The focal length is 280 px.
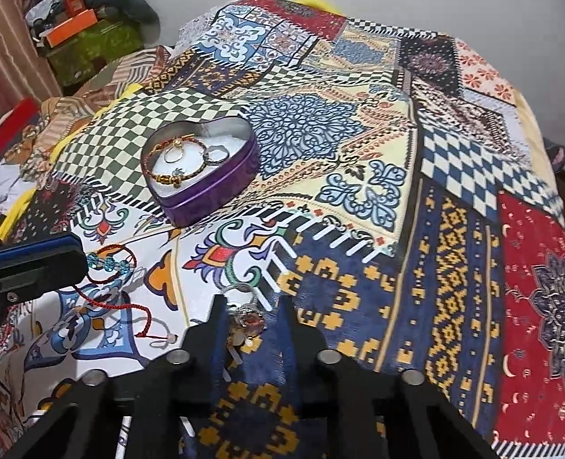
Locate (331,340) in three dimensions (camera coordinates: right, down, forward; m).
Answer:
(0.023, 0.049, 0.115)

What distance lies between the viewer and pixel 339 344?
0.114 m

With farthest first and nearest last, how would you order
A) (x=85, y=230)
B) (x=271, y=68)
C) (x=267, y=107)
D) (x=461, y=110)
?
1. (x=271, y=68)
2. (x=461, y=110)
3. (x=267, y=107)
4. (x=85, y=230)

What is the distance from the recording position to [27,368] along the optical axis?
90 mm

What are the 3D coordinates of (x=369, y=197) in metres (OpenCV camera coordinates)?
(0.054, -0.020, 0.166)

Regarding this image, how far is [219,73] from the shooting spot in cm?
39.6

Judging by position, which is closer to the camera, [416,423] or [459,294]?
[416,423]

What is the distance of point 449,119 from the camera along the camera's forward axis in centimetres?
27.8

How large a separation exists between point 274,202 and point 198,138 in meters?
0.110

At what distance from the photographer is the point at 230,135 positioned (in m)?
0.218

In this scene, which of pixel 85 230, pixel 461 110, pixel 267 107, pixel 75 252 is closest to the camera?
pixel 75 252

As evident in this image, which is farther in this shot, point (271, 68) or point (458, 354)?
point (271, 68)

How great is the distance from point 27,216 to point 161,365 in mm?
346

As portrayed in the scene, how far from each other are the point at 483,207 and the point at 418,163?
0.069 meters

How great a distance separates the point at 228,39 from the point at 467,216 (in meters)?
0.483

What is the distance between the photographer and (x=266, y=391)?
10.3 cm

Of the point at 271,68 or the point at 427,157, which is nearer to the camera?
the point at 427,157

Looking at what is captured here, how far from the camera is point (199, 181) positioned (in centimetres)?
18.2

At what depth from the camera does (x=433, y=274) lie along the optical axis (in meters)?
0.142

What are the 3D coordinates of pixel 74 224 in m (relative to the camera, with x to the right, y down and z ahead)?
(-0.184, -0.006, 0.195)

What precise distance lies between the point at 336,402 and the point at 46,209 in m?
0.343

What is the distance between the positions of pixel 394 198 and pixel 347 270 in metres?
0.059

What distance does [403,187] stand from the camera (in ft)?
0.553
